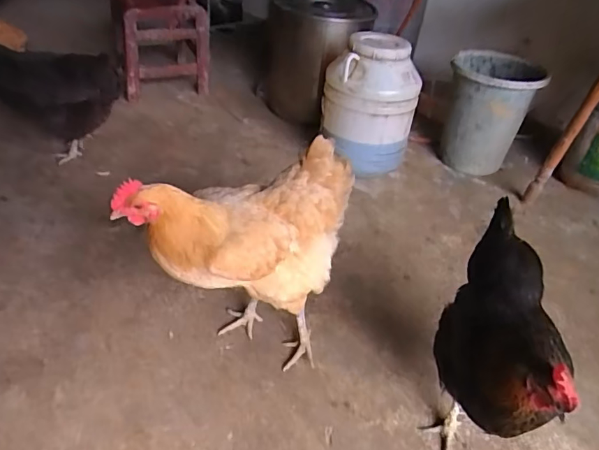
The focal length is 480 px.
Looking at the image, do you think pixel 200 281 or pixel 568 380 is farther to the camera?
pixel 200 281

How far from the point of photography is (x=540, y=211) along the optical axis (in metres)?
1.366

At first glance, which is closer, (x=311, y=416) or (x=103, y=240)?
(x=311, y=416)

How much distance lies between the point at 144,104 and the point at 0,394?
1.109 meters

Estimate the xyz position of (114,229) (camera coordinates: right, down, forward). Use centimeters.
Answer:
(-43.0, 1.1, 110.7)

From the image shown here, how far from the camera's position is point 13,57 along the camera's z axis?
113.5 centimetres

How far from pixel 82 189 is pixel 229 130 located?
0.509 metres

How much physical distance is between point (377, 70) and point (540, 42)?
28.54 inches

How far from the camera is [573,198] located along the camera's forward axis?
4.562 feet

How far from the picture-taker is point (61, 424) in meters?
0.708

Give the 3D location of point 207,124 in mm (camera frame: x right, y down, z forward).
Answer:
(-297, -327, 1542)

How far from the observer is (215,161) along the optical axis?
4.434 feet

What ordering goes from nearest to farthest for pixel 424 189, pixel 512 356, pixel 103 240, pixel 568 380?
pixel 568 380
pixel 512 356
pixel 103 240
pixel 424 189

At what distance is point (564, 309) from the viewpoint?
1.009 metres

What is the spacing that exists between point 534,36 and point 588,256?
0.769 m

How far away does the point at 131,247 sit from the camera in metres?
1.095

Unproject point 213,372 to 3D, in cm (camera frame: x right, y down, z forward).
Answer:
(-14.7, 25.1, 81.1)

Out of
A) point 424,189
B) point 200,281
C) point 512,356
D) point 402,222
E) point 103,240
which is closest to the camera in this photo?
point 512,356

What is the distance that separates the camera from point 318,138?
0.728 meters

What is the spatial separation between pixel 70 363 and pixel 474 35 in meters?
1.620

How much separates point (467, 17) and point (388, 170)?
780mm

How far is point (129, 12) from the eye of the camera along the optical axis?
1497 millimetres

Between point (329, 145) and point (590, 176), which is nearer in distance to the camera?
point (329, 145)
